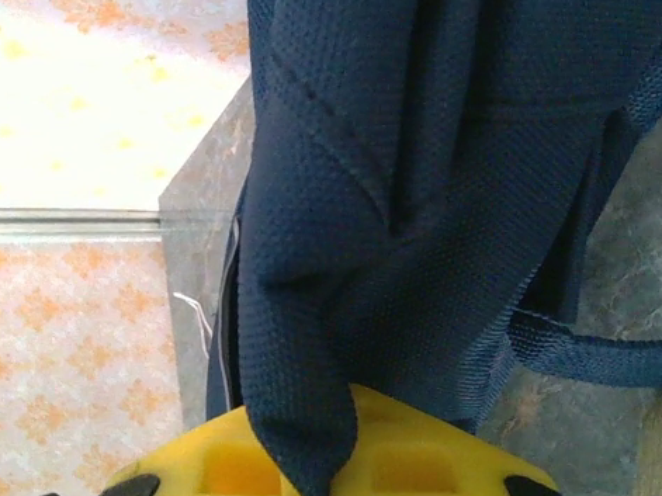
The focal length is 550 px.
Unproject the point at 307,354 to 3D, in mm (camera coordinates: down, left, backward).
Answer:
(13, 3, -69)

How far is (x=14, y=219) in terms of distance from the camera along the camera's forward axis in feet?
2.438

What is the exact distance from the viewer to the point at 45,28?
434 mm

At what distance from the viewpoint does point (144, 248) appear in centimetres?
85.1

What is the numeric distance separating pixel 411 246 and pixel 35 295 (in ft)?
2.572

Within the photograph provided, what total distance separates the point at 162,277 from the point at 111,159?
0.793ft

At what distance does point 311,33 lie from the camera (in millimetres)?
62

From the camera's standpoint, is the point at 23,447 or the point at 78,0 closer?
the point at 78,0

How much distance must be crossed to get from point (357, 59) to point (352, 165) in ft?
0.042

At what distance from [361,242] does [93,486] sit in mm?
775

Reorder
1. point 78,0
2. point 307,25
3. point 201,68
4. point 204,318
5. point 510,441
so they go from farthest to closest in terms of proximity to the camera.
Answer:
point 204,318 → point 201,68 → point 78,0 → point 510,441 → point 307,25

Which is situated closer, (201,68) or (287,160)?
(287,160)

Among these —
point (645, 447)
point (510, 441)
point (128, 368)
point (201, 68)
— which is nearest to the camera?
point (645, 447)

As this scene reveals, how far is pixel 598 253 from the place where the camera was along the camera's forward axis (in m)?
0.253

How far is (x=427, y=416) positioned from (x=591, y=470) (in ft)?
0.740

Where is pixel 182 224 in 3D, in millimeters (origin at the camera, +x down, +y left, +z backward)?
(-32, 195, -716)

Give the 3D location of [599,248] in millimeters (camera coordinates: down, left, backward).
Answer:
(0, -124, -253)

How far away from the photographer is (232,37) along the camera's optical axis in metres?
0.488

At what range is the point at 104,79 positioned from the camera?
51.1 cm

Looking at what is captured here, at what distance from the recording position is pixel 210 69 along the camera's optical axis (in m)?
0.527

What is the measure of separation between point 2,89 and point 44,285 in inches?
13.40

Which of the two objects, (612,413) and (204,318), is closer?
(612,413)

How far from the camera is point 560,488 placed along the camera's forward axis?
10.85 inches
